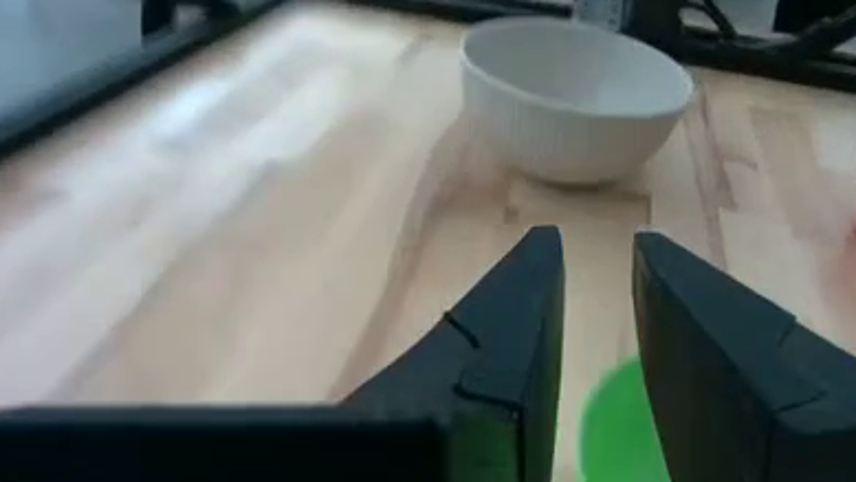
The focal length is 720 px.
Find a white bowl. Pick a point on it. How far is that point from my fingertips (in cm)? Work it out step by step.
Where the fingertips would meet: at (600, 260), depth ~ 11.0 cm
White bowl: at (599, 119), depth ~ 38.9 cm
Forward = object depth - fingertip depth = 38.9 - 11.0 = 27.9 cm
Right of the fingertips ~ 2.5 cm
Down from the fingertips ~ -2.7 cm
Total distance = sqrt(forward**2 + right**2 + down**2) = sqrt(27.9**2 + 2.5**2 + (-2.7)**2) = 28.1 cm
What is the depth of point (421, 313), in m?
0.332
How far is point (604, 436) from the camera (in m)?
0.243
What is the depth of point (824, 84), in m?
0.707
